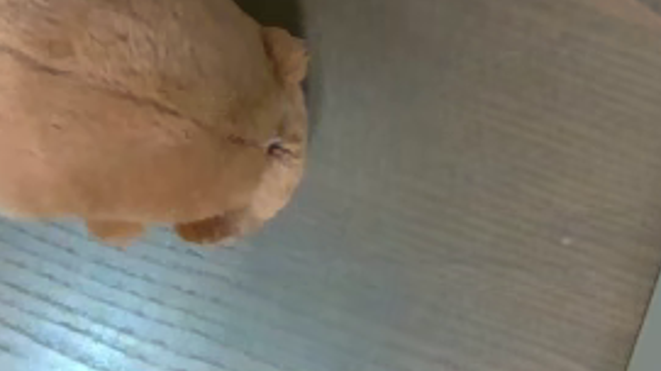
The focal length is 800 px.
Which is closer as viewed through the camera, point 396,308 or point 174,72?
point 174,72

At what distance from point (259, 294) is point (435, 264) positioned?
0.064 metres

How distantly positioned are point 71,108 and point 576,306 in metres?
0.200

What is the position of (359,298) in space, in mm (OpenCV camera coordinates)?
(10, 41, 289)

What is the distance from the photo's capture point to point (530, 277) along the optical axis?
295 mm

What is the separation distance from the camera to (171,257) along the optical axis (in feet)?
0.915

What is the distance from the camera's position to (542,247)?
294mm

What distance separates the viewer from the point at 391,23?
10.99 inches

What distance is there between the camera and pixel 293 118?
0.745 ft

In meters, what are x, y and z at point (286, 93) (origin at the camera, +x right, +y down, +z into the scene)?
(-0.012, -0.025, 0.219)

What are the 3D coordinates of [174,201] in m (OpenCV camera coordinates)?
(-0.041, 0.004, 0.203)

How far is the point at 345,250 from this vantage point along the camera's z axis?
28.6cm

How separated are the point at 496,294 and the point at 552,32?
96 millimetres

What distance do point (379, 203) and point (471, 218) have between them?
34 mm

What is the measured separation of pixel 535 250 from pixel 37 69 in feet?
0.619

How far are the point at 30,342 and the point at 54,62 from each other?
134 millimetres

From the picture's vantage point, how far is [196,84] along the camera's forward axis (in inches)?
7.50

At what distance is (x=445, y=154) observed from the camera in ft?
0.940

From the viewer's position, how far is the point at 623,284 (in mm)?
300

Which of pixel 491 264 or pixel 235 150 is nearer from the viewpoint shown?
pixel 235 150

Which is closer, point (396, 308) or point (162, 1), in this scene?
point (162, 1)
